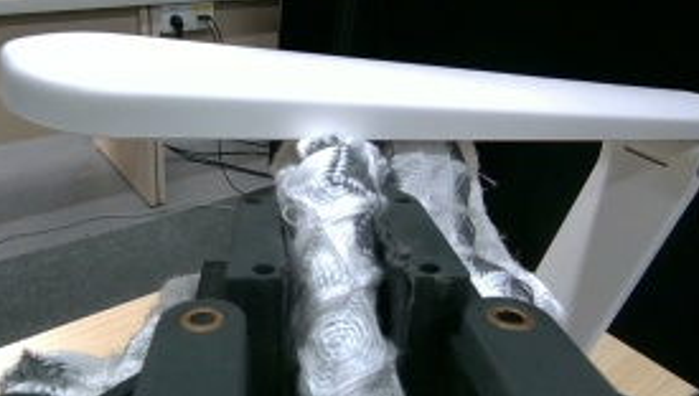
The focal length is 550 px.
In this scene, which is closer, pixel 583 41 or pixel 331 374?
pixel 331 374

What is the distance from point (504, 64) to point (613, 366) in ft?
2.76

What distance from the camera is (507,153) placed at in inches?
49.73

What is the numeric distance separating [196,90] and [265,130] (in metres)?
0.01

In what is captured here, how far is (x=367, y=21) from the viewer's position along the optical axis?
145.8cm

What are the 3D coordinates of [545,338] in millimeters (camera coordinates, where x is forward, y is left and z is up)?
(70, -23, -17)

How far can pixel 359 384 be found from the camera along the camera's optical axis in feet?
0.26

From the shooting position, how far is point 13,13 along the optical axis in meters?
1.24

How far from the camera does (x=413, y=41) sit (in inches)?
55.23

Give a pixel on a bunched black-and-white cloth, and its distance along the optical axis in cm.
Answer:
(341, 308), 8.5 cm

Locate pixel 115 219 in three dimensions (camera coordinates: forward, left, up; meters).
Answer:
(1.703, 0.757, -0.071)

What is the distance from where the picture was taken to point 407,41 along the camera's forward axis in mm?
1411

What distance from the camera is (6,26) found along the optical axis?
125.0 centimetres

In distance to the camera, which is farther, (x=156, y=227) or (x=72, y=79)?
(x=156, y=227)

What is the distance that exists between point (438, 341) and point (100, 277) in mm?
1555

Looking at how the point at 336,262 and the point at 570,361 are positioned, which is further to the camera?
the point at 336,262

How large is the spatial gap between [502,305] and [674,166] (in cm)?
19.5

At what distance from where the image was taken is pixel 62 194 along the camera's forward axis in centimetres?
180.0
